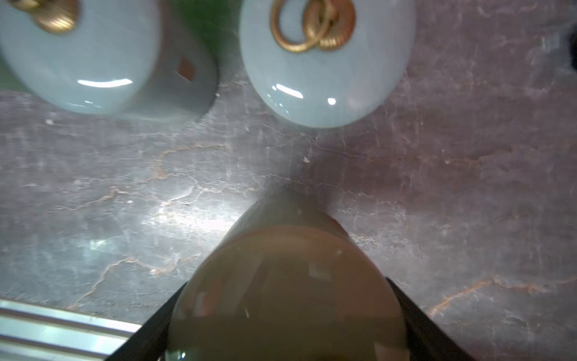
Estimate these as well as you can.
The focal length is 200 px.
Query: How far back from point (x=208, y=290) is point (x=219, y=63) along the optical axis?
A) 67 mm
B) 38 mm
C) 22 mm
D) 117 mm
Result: D) 117 mm
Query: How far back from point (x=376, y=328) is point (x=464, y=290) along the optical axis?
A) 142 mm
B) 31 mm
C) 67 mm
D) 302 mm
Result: A) 142 mm
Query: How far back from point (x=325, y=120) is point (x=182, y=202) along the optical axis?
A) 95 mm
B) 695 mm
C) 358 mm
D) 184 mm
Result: A) 95 mm
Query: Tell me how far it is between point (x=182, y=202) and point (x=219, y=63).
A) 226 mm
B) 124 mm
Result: B) 124 mm
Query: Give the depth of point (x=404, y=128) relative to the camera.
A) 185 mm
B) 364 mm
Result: A) 185 mm
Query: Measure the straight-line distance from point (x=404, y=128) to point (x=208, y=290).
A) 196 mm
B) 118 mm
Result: A) 196 mm
